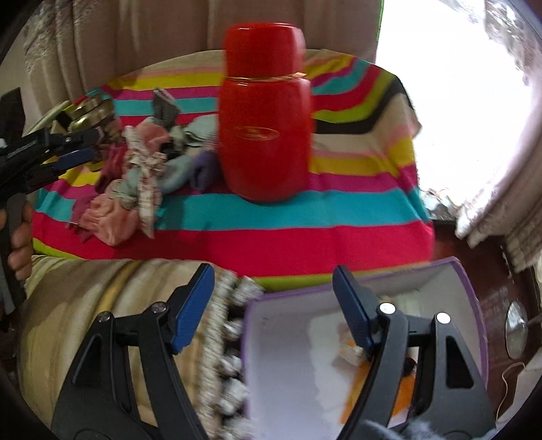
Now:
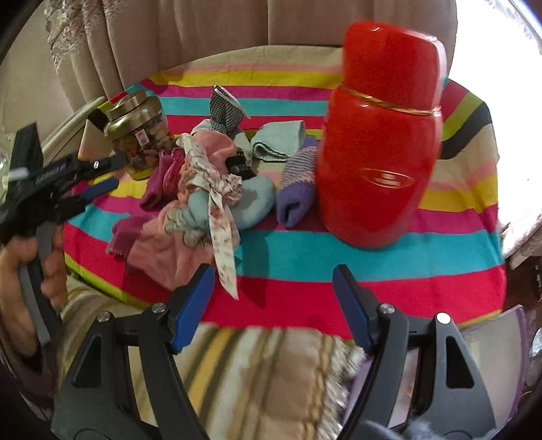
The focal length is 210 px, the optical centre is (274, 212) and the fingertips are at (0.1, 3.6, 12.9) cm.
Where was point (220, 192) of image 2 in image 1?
[149, 165]
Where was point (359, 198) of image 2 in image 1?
[243, 155]
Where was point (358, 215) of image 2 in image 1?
[246, 170]
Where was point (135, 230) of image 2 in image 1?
[88, 205]
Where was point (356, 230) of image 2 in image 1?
[249, 185]
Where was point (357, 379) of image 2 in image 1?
[252, 311]
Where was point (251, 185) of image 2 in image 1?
[174, 161]
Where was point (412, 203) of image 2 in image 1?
[300, 161]
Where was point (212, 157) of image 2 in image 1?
[148, 143]
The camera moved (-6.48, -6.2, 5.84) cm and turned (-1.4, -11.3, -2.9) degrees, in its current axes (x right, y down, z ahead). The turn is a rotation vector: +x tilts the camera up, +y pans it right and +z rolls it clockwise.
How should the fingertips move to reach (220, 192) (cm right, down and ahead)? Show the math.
Same point in image 1: (149, 165)
Lens distortion: too large to triangulate
Depth by eye: about 24.0 cm
Right of the camera = (x - centre x) * depth / focal length = (220 - 274) * 24.0 / 210 = -6.2 cm
Down from the camera = (y - centre y) * depth / focal length = (192 - 212) * 24.0 / 210 = -2.3 cm
From the fingertips = (right, down, depth) - fingertips = (-6.2, -2.3, 24.0) - (0.1, 3.6, 12.9) = (-6.3, -5.9, 11.1) cm
Between the fingers? no
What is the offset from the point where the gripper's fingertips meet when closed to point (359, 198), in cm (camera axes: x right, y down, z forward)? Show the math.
Same point in image 1: (243, 155)
Lens distortion: too large to triangulate
Depth by eye: about 18.3 cm
Right of the camera: about 7.9 cm
Down from the camera: about -1.2 cm
From the fingertips = (right, down, depth) - fingertips = (7.9, -1.2, 18.3) - (0.1, 3.6, 12.9) = (7.8, -4.8, 5.4) cm
Between the fingers? no
